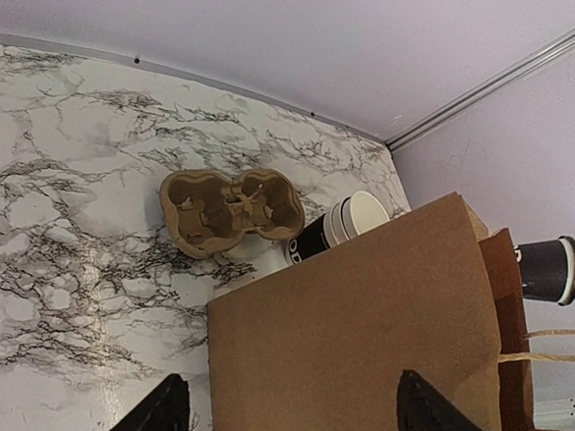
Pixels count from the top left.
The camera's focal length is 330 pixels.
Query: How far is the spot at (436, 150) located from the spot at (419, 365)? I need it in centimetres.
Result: It's about 84.8cm.
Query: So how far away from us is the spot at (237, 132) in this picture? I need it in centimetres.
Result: Close to 53.3cm.
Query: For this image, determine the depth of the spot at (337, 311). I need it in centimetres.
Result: The depth is 22.2cm.
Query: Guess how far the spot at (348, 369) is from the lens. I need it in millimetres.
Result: Around 201mm.
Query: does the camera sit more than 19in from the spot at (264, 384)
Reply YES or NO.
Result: NO
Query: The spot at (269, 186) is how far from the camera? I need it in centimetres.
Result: The spot at (269, 186) sits about 48.8cm away.
